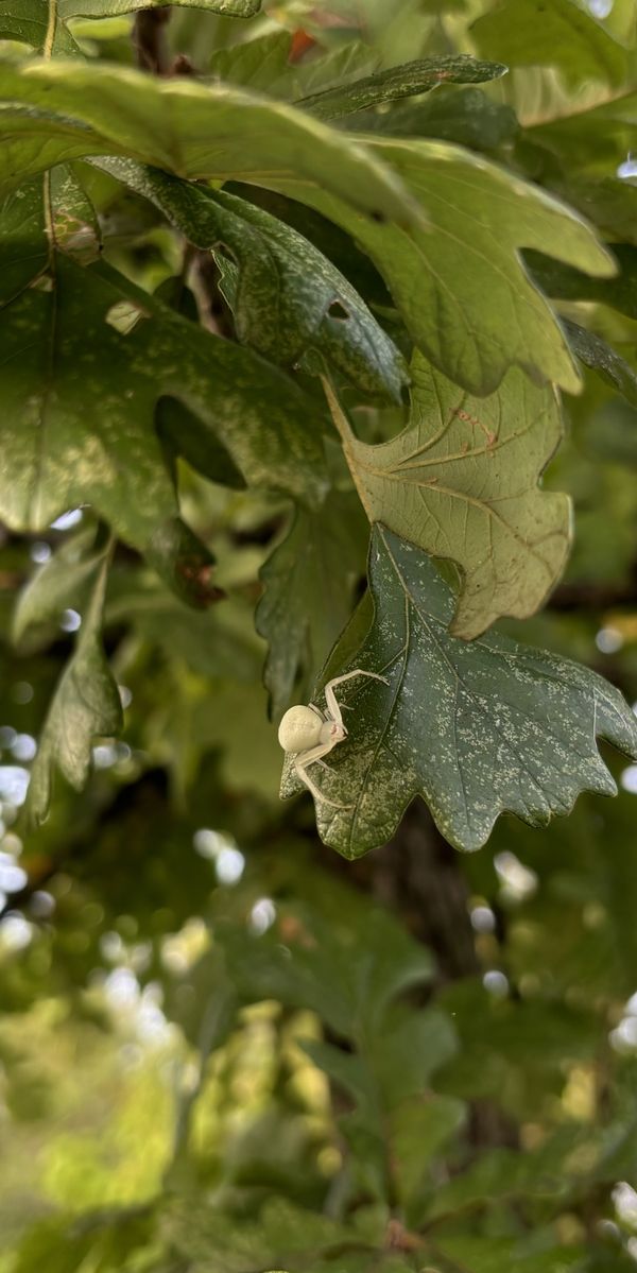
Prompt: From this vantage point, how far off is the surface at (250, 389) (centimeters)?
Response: 27.3 cm

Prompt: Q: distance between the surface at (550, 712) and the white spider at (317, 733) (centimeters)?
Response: 3.2 cm

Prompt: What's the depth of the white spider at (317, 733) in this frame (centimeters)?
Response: 25.1 cm

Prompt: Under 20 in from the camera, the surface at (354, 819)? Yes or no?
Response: yes

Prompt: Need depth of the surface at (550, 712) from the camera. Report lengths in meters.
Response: 0.255 m

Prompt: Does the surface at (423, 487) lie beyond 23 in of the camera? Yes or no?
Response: no

